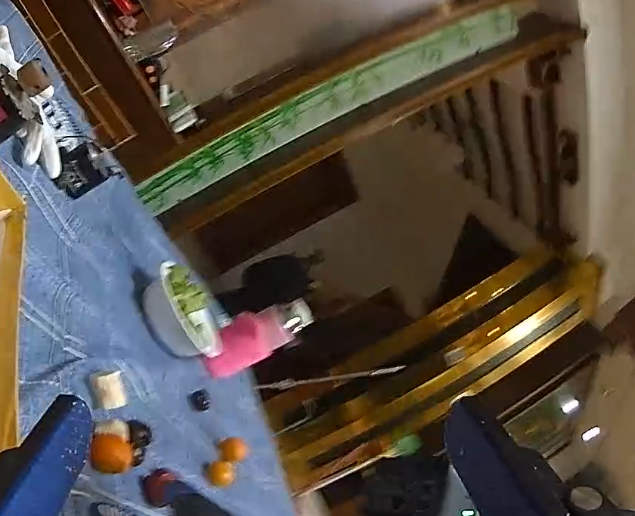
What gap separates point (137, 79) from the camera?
3.850ft

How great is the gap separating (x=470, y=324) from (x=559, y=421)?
5.739ft

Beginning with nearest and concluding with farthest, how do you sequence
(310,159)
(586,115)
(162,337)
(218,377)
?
(162,337), (218,377), (310,159), (586,115)

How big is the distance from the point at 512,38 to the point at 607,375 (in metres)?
2.59

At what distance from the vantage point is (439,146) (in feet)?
13.77

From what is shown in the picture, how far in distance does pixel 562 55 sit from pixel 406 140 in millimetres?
2614

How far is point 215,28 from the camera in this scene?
1338 mm

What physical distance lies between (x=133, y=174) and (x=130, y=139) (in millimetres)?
119

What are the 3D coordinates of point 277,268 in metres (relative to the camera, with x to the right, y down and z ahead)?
(-0.319, 0.084, 3.672)

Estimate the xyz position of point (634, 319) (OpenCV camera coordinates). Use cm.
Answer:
(202.9, 37.2, 243.7)

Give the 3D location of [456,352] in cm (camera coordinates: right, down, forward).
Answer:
(78.6, 52.3, 250.0)

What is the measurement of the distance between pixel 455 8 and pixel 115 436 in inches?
68.04

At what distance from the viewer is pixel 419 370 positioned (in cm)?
252.0

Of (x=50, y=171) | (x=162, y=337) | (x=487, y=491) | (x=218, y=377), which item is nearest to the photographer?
(x=487, y=491)

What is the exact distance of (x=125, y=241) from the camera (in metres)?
0.64

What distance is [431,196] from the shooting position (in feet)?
14.78

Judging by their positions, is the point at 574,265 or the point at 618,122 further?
the point at 574,265

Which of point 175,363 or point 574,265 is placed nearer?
point 175,363

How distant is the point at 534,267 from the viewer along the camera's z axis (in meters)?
2.64

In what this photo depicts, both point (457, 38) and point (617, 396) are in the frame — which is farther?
point (617, 396)

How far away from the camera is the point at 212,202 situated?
1573 mm

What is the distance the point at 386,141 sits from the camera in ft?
14.39

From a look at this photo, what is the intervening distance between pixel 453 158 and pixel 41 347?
4.25m
